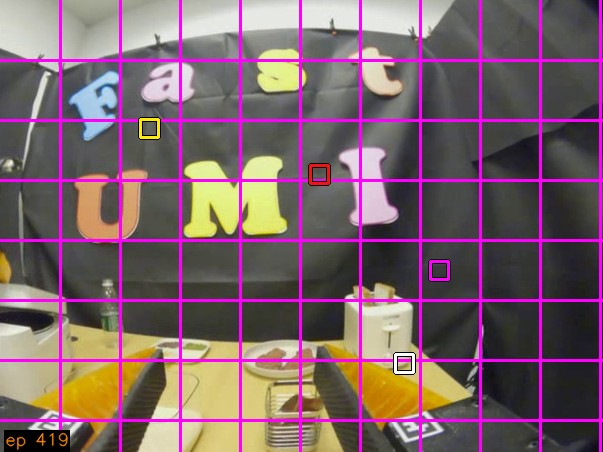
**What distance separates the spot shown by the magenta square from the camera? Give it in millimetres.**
965 millimeters

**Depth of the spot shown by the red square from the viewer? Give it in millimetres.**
1034 millimeters

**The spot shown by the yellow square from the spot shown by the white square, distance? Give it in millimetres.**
1228 millimeters

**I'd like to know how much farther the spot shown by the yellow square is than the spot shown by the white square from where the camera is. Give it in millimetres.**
463 millimeters

